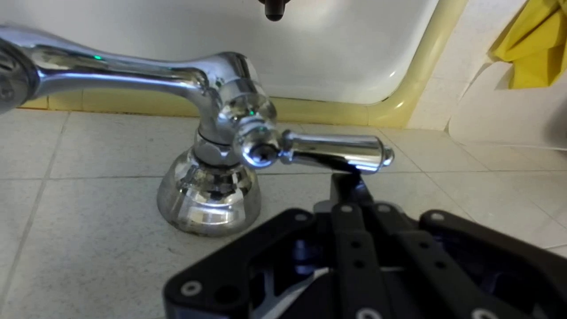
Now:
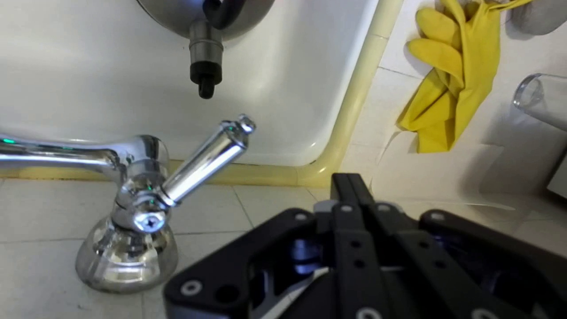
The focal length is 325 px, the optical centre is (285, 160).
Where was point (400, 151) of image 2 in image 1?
[488, 87]
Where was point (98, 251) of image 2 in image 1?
[182, 190]
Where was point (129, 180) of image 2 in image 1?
[226, 106]
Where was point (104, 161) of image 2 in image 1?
[192, 84]
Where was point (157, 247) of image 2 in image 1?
[242, 188]
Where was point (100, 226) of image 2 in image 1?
[182, 161]
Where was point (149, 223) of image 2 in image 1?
[262, 156]
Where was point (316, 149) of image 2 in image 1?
[391, 84]
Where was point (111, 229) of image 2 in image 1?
[195, 166]
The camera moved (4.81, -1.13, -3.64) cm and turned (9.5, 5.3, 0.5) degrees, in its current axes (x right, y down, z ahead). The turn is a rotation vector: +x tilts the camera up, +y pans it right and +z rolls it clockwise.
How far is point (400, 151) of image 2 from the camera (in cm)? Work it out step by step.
In image 1: (488, 87)
Lens distortion: small
Without the rotation = (488, 87) rotated by (-9.5, -5.3, -0.5) degrees = (444, 143)
Shift in x = 444 - 400 = 44 px
Pixels from centre = 444 - 285 = 159 px
Depth = (focal length × move right - pixels from centre × move ahead) / shift = (325 × 4.81 - 159 × (-3.64)) / 44 = (1563.25 - (-578.76)) / 44 = 2142.01 / 44 = 48.7 cm
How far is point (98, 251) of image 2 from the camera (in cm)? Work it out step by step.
In image 1: (182, 190)
Lens distortion: small
Without the rotation = (182, 190) rotated by (-9.5, -5.3, -0.5) degrees = (145, 249)
Shift in x = 145 - 98 = 47 px
Pixels from centre = 145 - 285 = -140 px
Depth = (focal length × move right - pixels from centre × move ahead) / shift = (325 × 4.81 - (-140) × (-3.64)) / 47 = (1563.25 - 509.6) / 47 = 1053.65 / 47 = 22.4 cm
